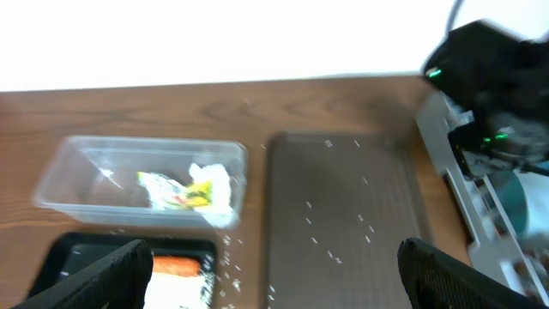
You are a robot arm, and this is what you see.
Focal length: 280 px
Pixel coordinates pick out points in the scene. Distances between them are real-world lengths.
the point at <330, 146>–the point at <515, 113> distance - 0.381 m.
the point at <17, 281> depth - 0.447 m.
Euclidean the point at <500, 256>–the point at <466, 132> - 0.237 m.
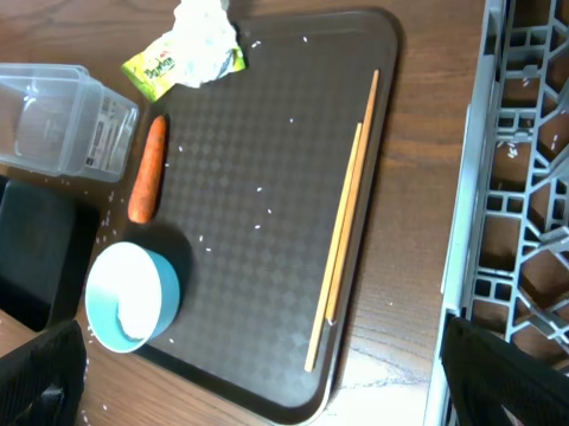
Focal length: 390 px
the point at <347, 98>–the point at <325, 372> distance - 0.262 m.
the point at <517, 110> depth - 0.302 m.
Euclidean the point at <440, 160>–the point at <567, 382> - 0.298 m.
